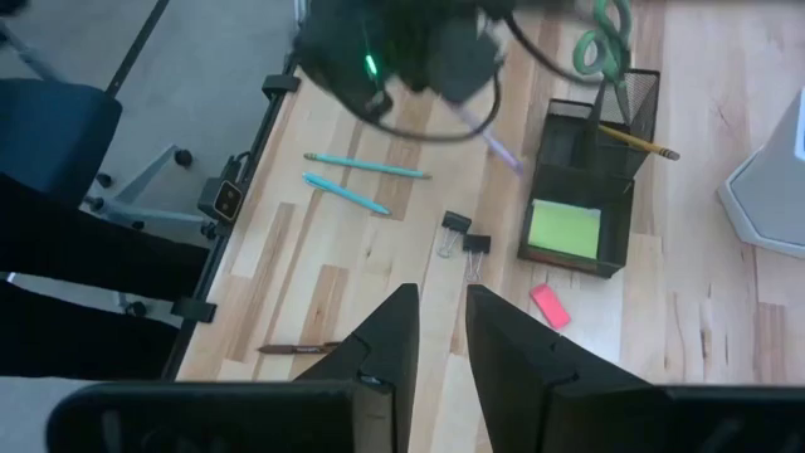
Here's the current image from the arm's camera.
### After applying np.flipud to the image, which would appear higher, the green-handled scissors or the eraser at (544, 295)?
the eraser

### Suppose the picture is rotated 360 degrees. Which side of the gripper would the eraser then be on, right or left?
right

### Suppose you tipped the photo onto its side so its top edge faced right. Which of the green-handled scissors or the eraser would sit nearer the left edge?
the eraser

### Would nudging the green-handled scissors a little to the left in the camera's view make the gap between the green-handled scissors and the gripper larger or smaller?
smaller

